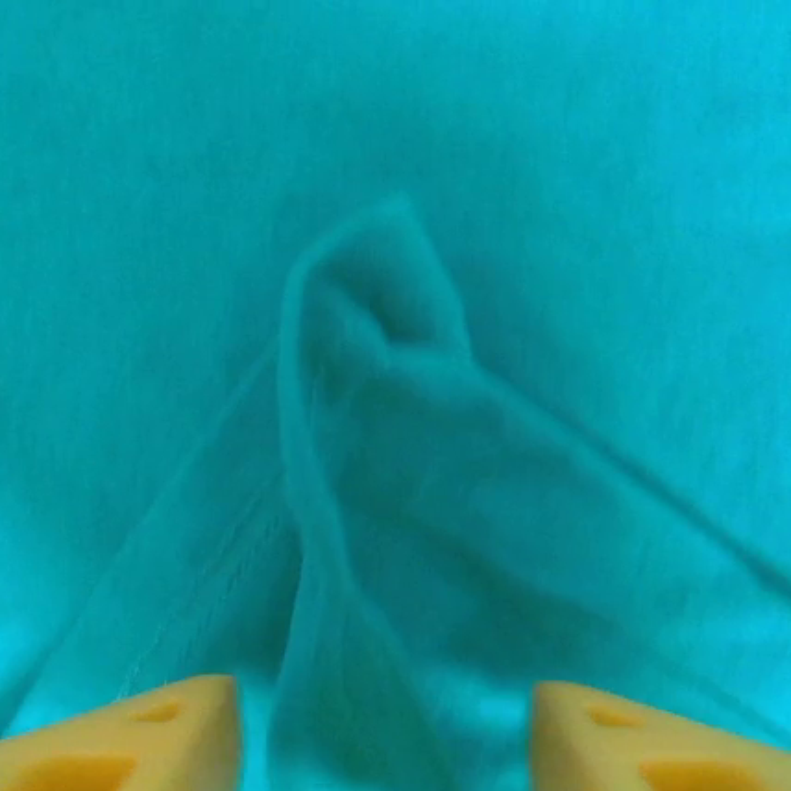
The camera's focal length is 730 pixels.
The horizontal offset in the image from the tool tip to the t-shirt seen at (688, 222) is 43 mm right.
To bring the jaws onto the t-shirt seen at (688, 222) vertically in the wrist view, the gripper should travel 56 mm up.
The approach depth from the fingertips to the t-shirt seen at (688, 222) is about 39 mm.
